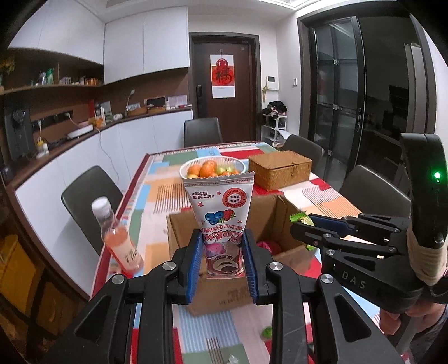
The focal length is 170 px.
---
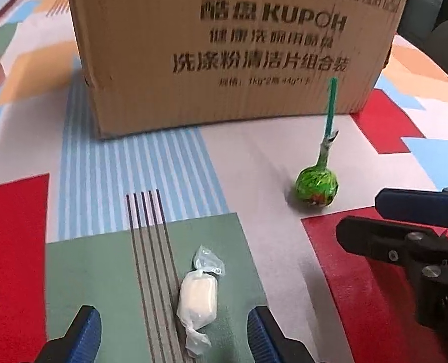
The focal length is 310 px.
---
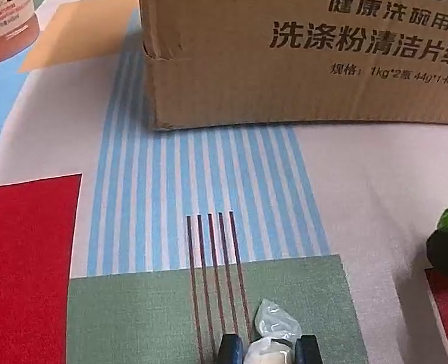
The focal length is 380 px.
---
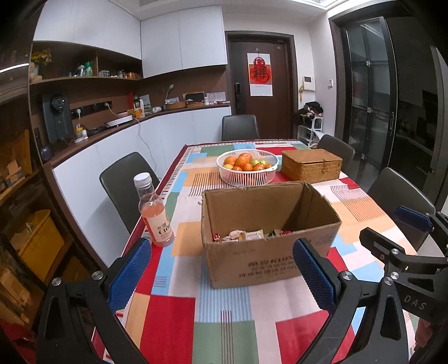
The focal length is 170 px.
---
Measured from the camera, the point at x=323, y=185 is 619 millimeters away.
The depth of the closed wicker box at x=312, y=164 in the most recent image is 593 millimeters.
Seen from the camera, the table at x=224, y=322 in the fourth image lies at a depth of 247 millimeters.
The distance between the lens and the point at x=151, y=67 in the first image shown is 1415 millimeters.
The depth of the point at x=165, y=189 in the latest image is 672 millimeters.
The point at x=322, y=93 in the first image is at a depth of 1440 millimeters.
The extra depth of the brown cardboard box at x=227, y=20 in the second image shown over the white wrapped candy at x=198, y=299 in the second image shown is 35 millimeters.
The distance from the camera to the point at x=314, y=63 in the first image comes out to 1343 millimeters.
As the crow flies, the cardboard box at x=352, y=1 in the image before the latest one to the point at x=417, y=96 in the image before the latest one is 75 millimeters.
